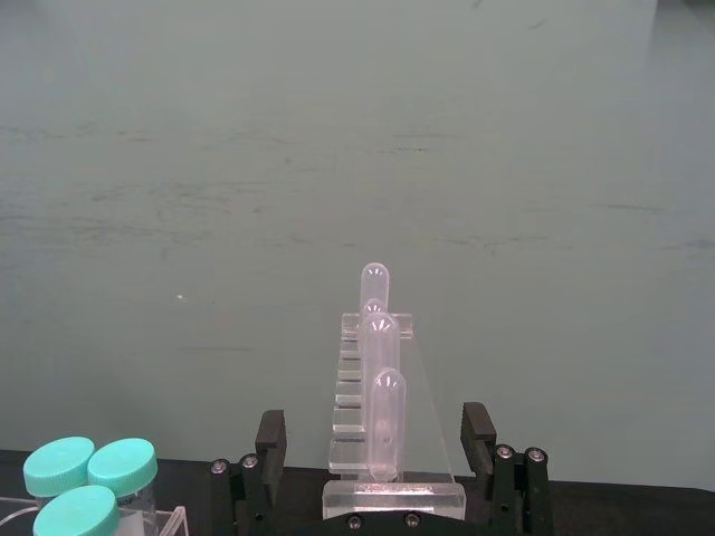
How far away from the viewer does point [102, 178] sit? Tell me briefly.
0.600 meters from the camera.

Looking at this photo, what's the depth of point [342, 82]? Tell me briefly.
Close to 0.538 meters.

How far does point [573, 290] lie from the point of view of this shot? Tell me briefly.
Around 0.594 meters.

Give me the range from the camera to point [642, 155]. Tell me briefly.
0.543 meters, roughly.

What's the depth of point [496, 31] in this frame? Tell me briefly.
0.515 meters.

